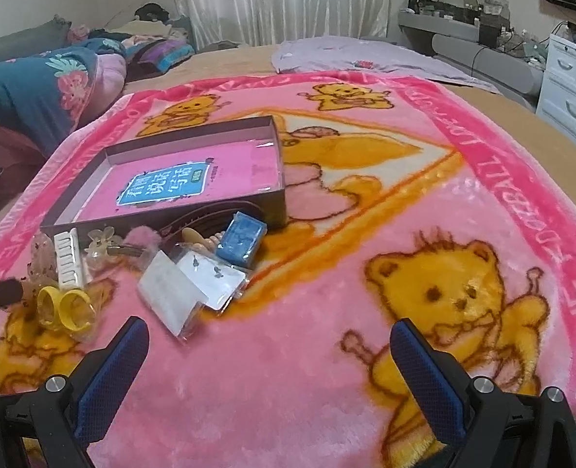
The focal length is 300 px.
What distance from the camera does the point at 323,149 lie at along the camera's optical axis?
425 mm

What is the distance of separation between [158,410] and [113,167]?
0.43 m

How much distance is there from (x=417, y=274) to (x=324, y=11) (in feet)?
9.39

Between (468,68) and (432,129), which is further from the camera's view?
(468,68)

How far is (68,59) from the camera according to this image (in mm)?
536

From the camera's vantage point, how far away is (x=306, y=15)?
86.60 inches

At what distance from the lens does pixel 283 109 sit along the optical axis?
567 mm

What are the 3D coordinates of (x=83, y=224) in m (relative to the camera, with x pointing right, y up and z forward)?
(-0.217, 0.012, 0.264)

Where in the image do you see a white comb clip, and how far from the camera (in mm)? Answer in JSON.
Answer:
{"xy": [70, 260], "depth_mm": 234}

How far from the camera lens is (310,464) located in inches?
5.75

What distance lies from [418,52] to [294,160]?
9.503ft

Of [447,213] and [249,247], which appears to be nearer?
[249,247]

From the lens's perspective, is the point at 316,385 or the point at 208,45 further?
the point at 208,45

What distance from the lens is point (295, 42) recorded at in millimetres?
1444

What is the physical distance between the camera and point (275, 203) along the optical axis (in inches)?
11.10

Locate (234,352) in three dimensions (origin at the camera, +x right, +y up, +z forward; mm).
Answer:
(-36, -83, 195)

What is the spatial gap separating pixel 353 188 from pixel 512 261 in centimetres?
20.2

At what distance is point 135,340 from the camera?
0.09 m
